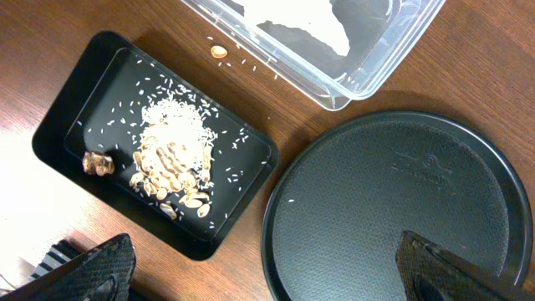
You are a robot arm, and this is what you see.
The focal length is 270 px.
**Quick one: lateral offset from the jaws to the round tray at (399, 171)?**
right 18.3 cm

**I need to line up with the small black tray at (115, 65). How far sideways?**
left 20.7 cm

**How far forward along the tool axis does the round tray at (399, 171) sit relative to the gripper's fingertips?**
~25.5 cm

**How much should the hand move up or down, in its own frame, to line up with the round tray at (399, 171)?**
down 11.9 cm

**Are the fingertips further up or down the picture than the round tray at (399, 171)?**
down

